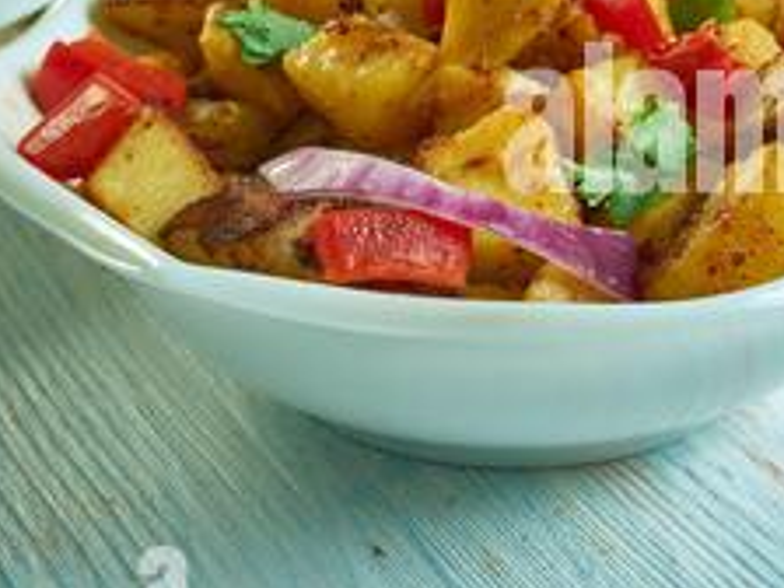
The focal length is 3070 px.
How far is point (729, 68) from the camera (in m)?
0.536
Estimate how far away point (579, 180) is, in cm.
51.7
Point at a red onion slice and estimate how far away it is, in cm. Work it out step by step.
Location: (467, 211)
Edge pixels: (267, 162), (635, 267)
Apparent span = sqrt((635 - 267)**2 + (267 - 162)**2) = 383 px
True span ~ 6.3 cm
Depth = focal length * true span / apparent span = 3070 * 6.3 / 383 = 50.5 cm
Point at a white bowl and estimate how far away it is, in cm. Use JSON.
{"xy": [505, 341], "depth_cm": 47.7}
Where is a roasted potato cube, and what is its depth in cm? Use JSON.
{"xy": [747, 232], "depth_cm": 49.8}
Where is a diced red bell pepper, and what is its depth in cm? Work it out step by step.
Location: (390, 250)
Edge pixels: (313, 239), (470, 257)
Apparent span = sqrt((470 - 313)**2 + (257 - 239)**2) = 158 px
True span ~ 2.5 cm
Depth = focal length * true span / apparent span = 3070 * 2.5 / 158 = 48.6 cm
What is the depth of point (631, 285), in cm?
51.0
